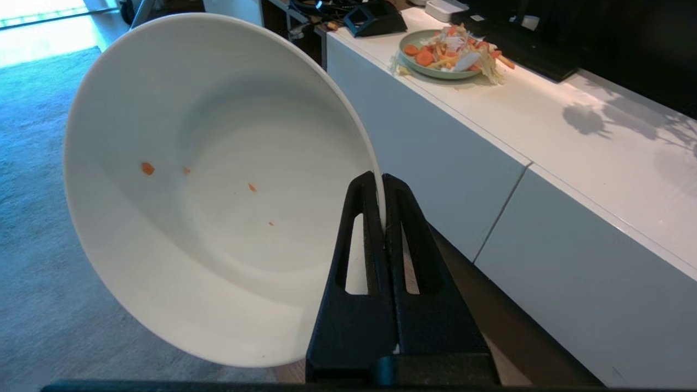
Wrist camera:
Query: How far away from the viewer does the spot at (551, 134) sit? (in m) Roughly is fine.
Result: Estimated at 0.62 metres.
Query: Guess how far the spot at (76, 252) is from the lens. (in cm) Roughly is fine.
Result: 89 centimetres or so.
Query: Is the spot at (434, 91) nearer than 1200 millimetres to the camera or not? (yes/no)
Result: Yes.
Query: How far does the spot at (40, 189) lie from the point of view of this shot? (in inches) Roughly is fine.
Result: The depth is 41 inches.
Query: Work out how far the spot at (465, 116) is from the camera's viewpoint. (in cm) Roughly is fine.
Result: Close to 64 centimetres.
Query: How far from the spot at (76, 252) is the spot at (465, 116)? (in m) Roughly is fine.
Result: 0.97 metres or so.
